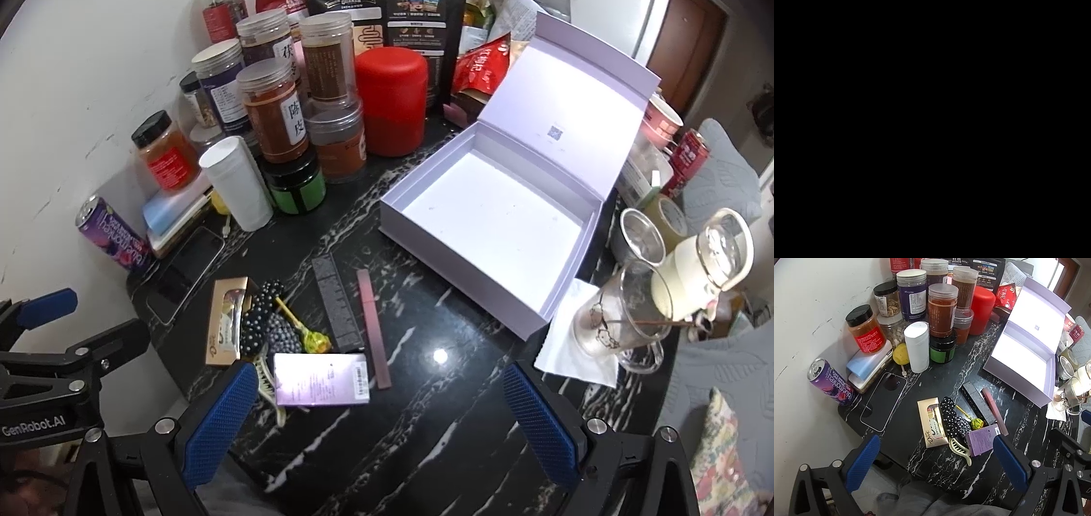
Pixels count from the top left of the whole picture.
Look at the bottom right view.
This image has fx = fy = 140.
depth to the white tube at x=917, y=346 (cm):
26
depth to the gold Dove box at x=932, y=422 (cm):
26
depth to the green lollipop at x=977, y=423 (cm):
28
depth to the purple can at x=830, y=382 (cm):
22
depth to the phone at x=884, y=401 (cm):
31
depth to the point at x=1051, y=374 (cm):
32
